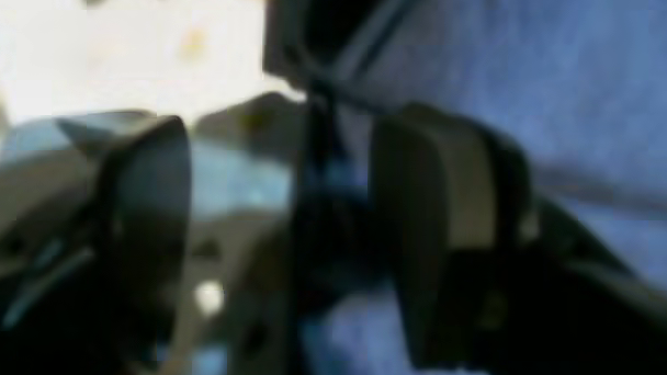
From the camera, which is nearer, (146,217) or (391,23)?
(146,217)

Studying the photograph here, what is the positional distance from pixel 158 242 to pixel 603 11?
155mm

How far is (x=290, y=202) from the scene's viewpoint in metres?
0.129

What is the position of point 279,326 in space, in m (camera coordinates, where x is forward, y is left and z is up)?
(0.125, 0.012, -0.029)

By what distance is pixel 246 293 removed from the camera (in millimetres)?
123

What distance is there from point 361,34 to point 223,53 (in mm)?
32

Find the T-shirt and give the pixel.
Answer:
(637, 109)

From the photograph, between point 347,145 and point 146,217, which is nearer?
point 146,217

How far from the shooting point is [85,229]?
0.080 metres

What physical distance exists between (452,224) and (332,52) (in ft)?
0.213

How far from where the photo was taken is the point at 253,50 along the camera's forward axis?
0.128 m

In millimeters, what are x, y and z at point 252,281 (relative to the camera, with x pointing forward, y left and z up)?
(124, 17, -20)

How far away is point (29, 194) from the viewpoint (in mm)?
102

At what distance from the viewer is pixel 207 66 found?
0.123m

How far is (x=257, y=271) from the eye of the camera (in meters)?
0.124

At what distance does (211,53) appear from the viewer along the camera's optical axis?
0.123 meters

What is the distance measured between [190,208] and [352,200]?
3.5 cm
